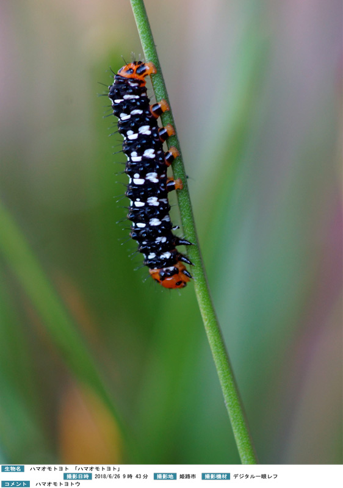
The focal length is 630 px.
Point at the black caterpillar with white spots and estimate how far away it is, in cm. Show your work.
Position in the image: (149, 174)
Opposite edges: (130, 63), (171, 288)
Span in pixels = sqrt((171 - 130)^2 + (288 - 63)^2) = 229 px
Physical span: about 3.5 cm
Depth = focal length * physical span / span in pixels = 630 * 3.5 / 229 = 9.6 cm
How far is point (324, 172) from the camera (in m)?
0.123
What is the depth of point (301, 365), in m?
0.126
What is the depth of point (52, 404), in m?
0.121
